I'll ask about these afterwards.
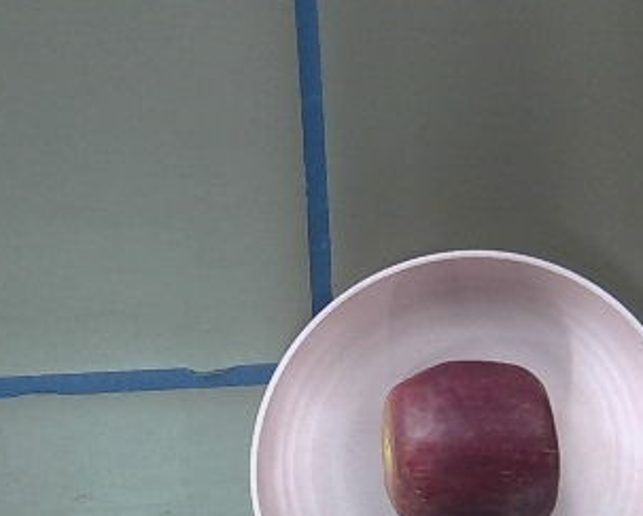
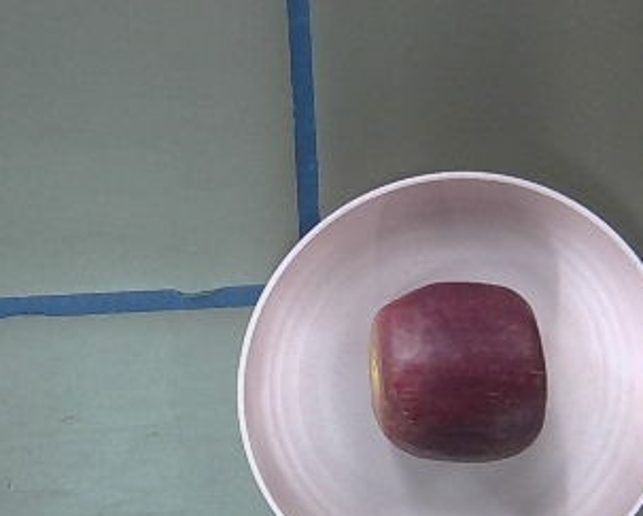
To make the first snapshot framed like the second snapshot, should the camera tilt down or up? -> down
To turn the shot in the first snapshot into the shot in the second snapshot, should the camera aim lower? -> yes
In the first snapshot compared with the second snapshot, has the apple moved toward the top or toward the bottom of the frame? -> toward the bottom
